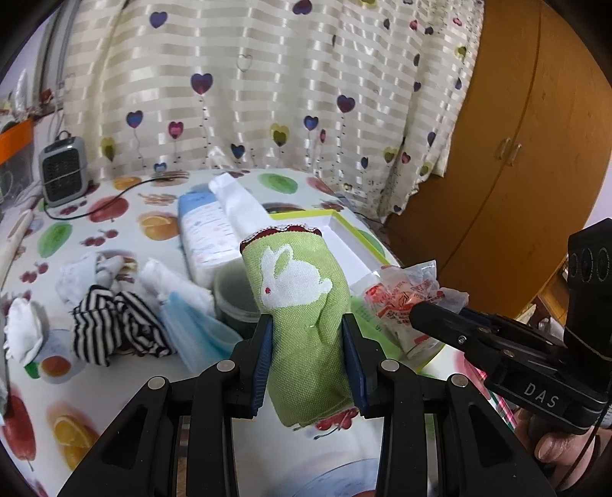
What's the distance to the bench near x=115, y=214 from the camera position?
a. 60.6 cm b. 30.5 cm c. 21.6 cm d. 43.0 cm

b.

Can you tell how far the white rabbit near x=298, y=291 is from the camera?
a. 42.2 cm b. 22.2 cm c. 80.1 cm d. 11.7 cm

d.

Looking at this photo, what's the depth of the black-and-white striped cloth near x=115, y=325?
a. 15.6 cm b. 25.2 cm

a.

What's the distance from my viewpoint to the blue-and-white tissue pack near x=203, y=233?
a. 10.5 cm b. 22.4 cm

b.

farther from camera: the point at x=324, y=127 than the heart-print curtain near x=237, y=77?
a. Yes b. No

a.

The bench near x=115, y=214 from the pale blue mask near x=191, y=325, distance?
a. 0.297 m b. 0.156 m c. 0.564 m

a.

